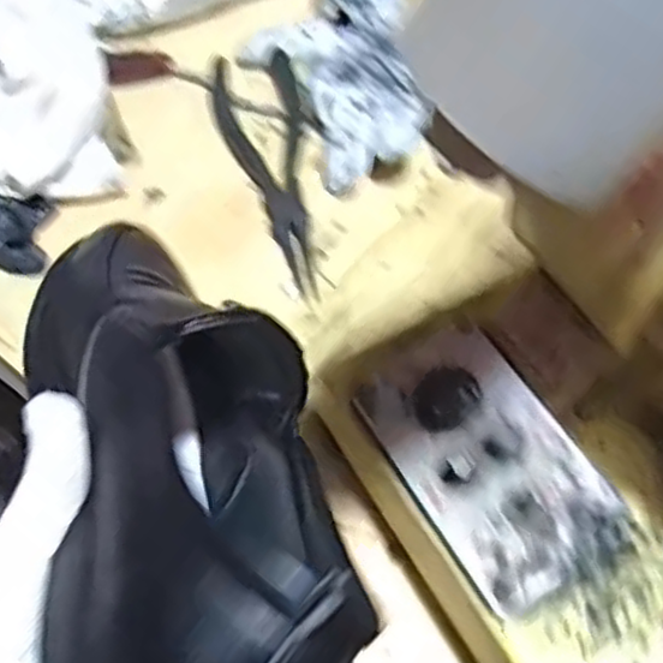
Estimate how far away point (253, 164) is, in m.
0.540
